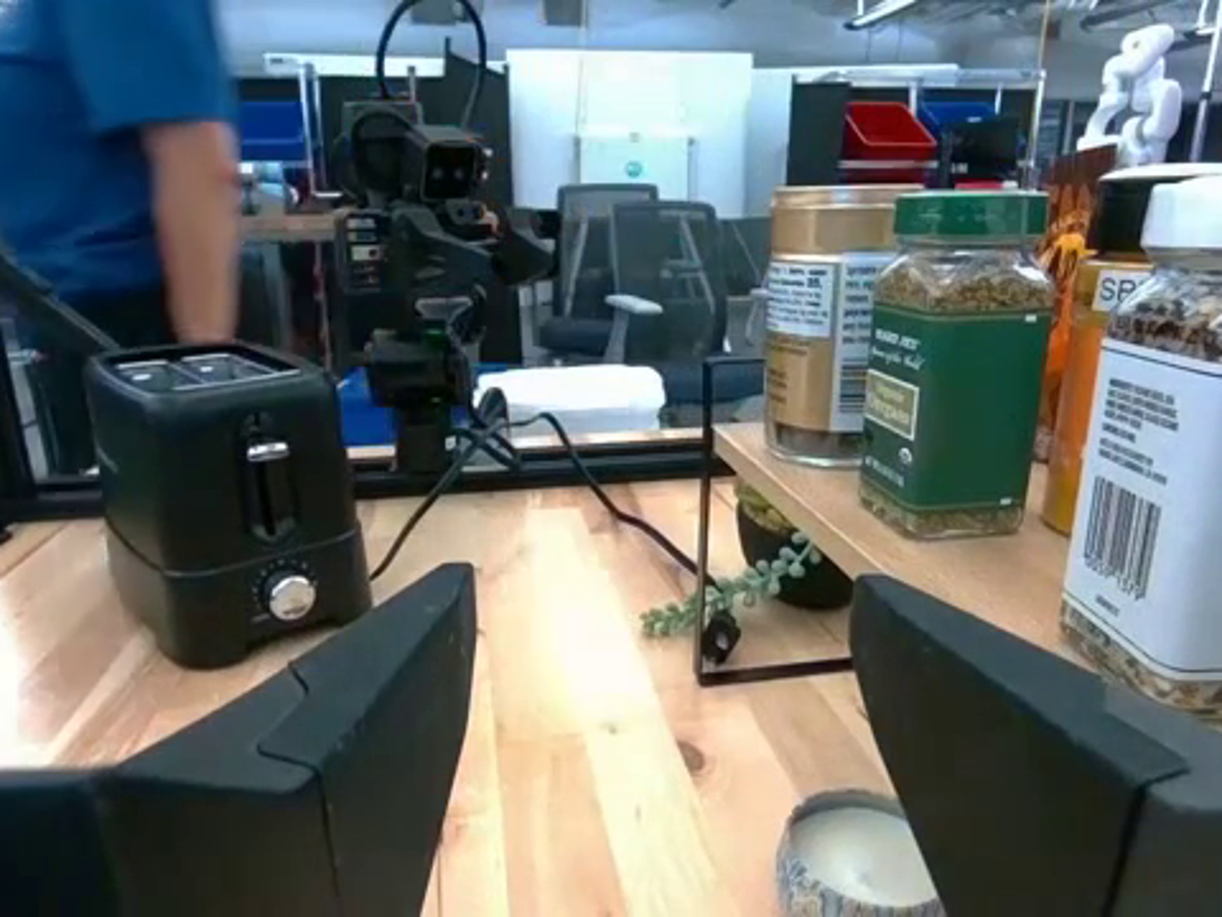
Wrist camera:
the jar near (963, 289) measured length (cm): 10.5
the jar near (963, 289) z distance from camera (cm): 24.2
